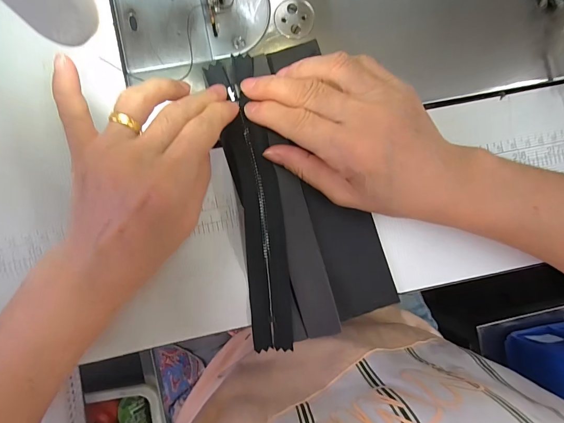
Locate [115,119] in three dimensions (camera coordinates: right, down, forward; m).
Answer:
(-0.085, -0.047, 0.157)

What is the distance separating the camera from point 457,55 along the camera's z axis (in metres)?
0.36

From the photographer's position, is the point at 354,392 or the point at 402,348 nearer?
the point at 354,392

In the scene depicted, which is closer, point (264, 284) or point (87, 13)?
point (87, 13)

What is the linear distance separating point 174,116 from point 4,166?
0.12 meters

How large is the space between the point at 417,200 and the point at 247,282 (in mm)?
115

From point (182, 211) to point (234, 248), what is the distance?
55 millimetres

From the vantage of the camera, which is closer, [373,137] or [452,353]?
[373,137]

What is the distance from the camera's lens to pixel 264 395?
0.24 m

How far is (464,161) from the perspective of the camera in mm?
195

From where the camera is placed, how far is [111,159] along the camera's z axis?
150mm

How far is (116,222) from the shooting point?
0.492 feet

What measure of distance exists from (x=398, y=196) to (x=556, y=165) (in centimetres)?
14.2

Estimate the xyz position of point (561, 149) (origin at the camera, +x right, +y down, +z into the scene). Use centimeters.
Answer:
(19.3, -4.3, 24.3)

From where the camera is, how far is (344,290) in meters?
0.22

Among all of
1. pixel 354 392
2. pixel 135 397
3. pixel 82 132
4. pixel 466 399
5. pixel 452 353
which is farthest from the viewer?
pixel 135 397

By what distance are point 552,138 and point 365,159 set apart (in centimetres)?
16.6

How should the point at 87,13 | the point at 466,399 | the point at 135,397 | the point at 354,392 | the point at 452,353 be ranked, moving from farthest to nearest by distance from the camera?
the point at 135,397, the point at 452,353, the point at 354,392, the point at 466,399, the point at 87,13

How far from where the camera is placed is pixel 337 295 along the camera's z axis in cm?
21.6

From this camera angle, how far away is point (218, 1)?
207 millimetres

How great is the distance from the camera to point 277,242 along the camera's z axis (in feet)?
0.69

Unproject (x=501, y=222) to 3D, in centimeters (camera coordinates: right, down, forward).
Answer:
(12.4, 0.6, 19.6)

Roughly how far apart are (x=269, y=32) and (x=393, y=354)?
0.831ft
